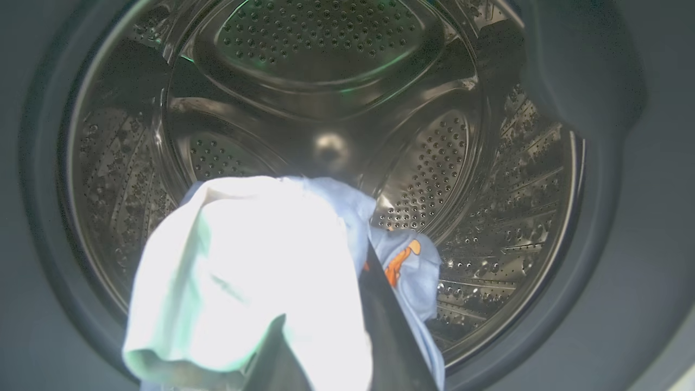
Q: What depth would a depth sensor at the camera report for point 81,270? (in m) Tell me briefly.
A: Estimated at 0.164 m.
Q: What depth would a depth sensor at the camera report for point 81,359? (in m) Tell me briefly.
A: Estimated at 0.149 m.
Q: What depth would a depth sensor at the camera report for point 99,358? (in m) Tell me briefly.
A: Estimated at 0.157 m.
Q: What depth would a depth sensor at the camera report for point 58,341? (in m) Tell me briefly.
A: Estimated at 0.140 m.
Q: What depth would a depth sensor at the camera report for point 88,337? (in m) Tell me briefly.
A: Estimated at 0.158 m.
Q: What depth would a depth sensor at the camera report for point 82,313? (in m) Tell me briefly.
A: Estimated at 0.158 m.
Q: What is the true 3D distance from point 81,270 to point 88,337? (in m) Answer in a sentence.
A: They're about 0.043 m apart.
